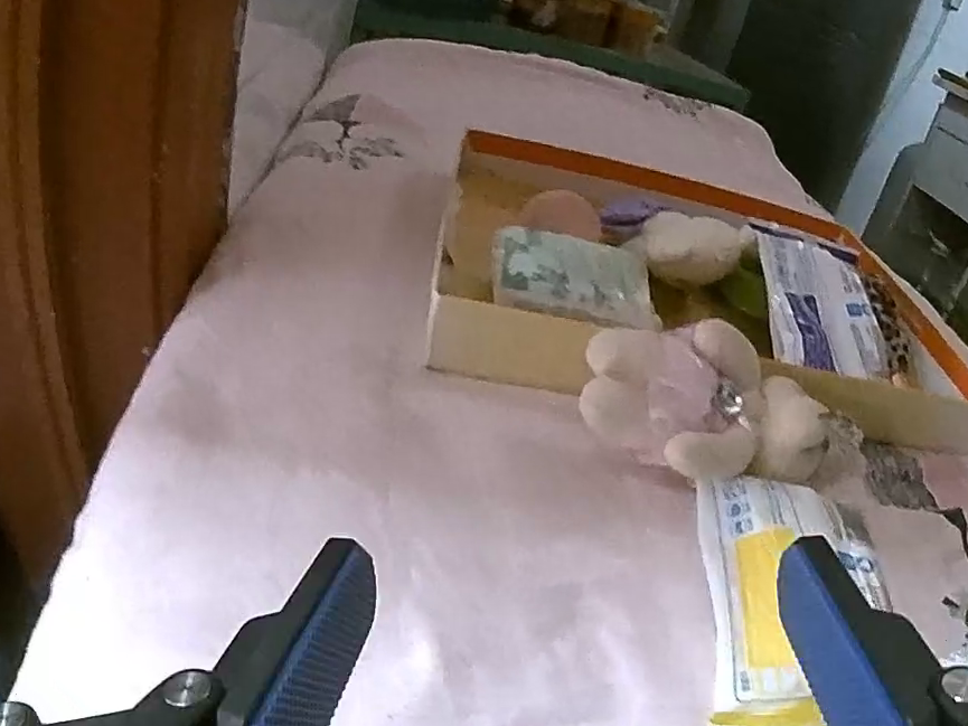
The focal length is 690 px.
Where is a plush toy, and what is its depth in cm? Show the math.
Location: (685, 398)
Edges: (702, 479), (704, 321)
Size in the image = sqrt((704 - 702)^2 + (479 - 321)^2) = 158 px
Actual size: about 5.9 cm
Distance from the camera = focal length * actual size / size in the image = 690 * 5.9 / 158 = 25.8 cm
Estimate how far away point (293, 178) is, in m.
0.379
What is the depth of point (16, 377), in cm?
24.7
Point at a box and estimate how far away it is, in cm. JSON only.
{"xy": [473, 338], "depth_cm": 26.1}
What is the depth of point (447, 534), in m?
0.203
